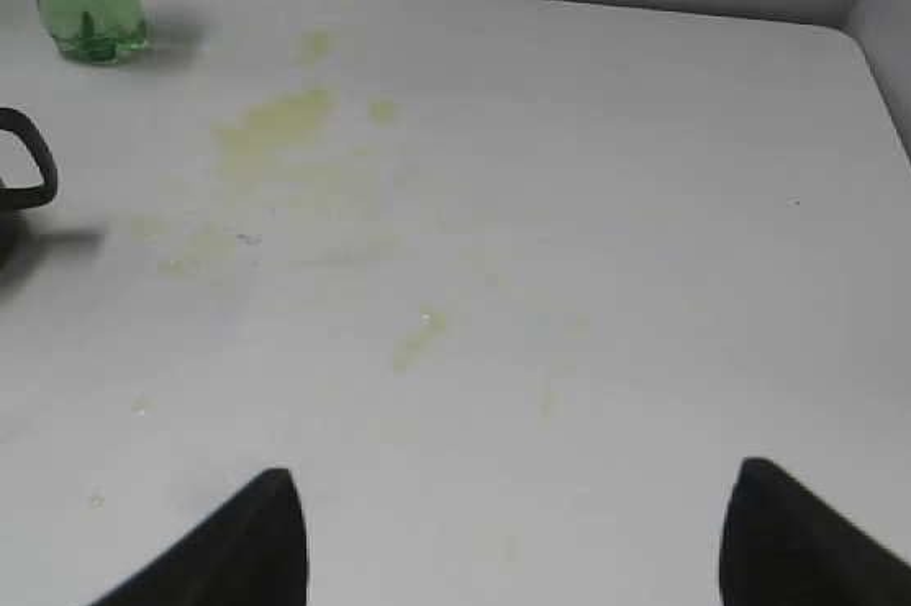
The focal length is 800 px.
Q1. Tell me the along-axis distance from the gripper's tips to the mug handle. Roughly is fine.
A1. About 30 cm

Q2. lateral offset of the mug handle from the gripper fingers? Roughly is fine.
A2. 24 cm left

